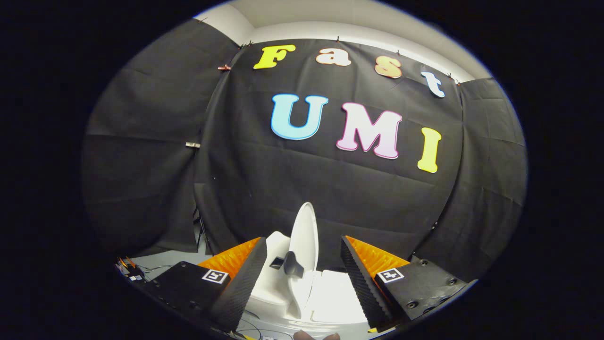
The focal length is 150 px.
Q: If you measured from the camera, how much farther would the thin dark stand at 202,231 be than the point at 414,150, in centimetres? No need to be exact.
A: It's 14 centimetres deeper.
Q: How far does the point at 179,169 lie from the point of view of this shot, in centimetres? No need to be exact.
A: About 68 centimetres.
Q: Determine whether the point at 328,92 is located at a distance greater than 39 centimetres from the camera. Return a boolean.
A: true
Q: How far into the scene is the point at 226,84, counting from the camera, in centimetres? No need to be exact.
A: About 85 centimetres.
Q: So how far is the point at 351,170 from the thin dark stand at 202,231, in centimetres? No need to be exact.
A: Close to 121 centimetres.
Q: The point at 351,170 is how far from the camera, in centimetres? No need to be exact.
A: I'd estimate 86 centimetres.
